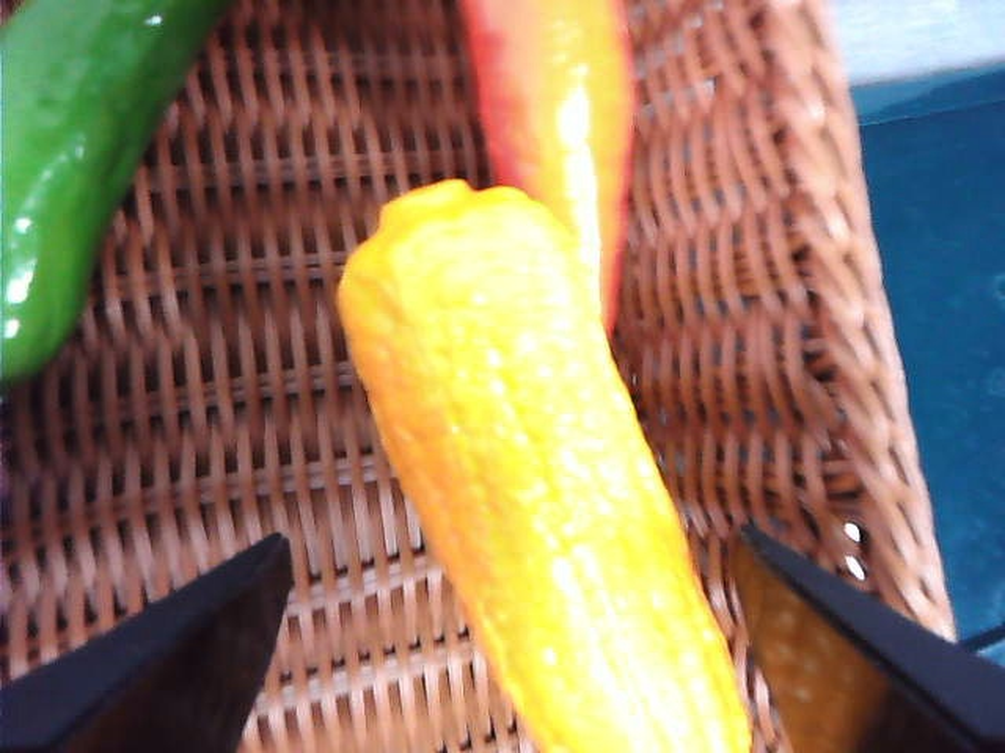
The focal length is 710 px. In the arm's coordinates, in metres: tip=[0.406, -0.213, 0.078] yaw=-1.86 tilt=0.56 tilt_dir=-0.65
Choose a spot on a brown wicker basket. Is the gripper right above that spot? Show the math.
Brown wicker basket: pixel (197, 424)
Spot straight below the gripper: (520, 548)
Gap right in the picture: about -0.060 m
Gap up in the picture: about 0.024 m
Picture right, in the arm's axes = (cos(yaw), sin(yaw)) = (cos(-1.86), sin(-1.86)) = (-0.285, -0.958)
Picture up, in the arm's axes = (-sin(yaw), cos(yaw)) = (0.958, -0.285)
Move = gap right * picture right + gap up * picture up = -0.060 * (-0.285, -0.958) + 0.024 * (0.958, -0.285) = (0.040, 0.051) m
Target = tip + move = (0.406, -0.213) + (0.040, 0.051) = (0.446, -0.162) m
Length of the move = sqrt(0.040^2 + 0.051^2) = 0.065 m
Lined up (within 0.02 m)? 0.065 >= 0.02, so no
